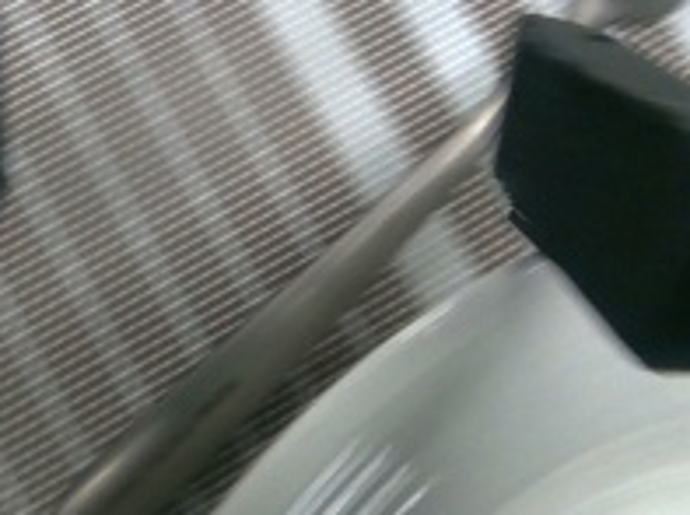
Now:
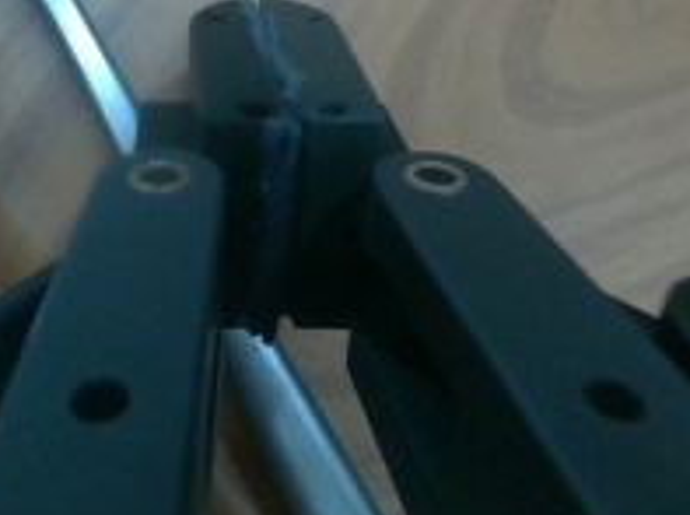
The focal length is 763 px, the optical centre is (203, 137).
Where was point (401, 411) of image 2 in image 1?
on the gripper
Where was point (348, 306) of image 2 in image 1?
on the gripper
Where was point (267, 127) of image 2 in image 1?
moved
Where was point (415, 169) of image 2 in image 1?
on the gripper
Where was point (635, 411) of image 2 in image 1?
on the gripper
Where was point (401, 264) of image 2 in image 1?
on the gripper
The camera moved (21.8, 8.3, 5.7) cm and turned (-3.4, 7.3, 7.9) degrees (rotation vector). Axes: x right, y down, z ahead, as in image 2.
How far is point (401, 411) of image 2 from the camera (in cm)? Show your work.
Same point in image 1: it moves with the camera, so can't triangulate
Estimated depth ≈ 7.7 cm
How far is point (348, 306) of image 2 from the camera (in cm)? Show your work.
Same point in image 1: it moves with the camera, so can't triangulate
Estimated depth ≈ 8.8 cm
